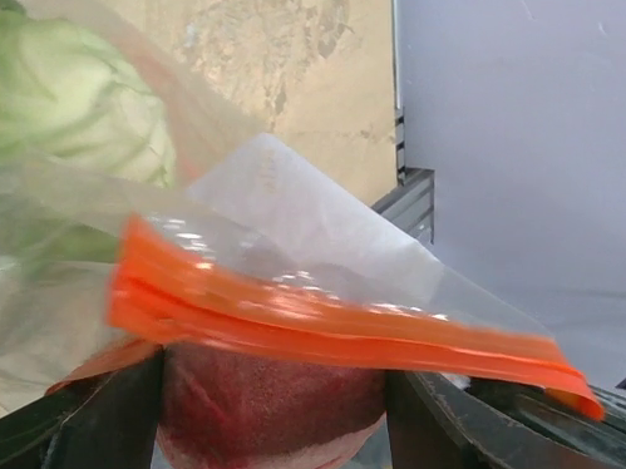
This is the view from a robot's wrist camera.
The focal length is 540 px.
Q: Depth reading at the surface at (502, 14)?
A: 0.533 metres
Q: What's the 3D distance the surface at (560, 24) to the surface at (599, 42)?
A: 0.038 metres
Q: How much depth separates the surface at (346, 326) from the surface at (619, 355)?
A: 0.524 metres
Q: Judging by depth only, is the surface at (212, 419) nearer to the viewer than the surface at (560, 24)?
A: Yep
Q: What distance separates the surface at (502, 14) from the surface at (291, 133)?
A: 0.255 metres
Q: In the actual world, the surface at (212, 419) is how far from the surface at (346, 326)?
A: 0.047 metres
